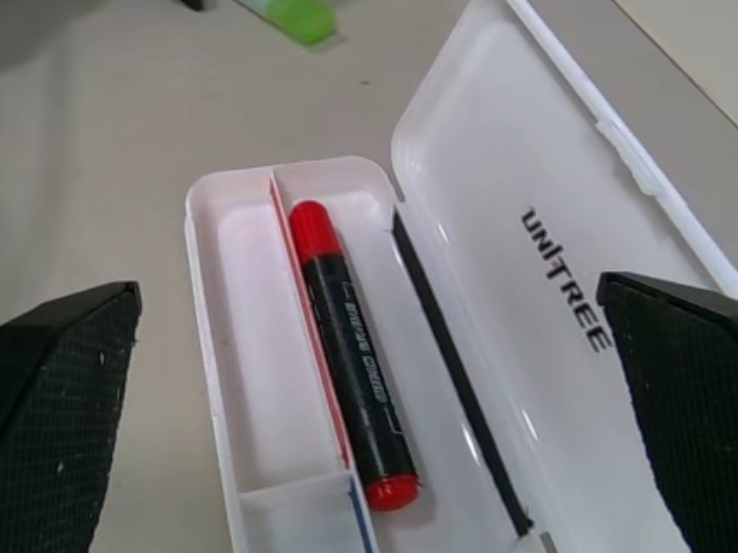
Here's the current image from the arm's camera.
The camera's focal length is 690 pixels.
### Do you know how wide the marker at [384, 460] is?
17 mm

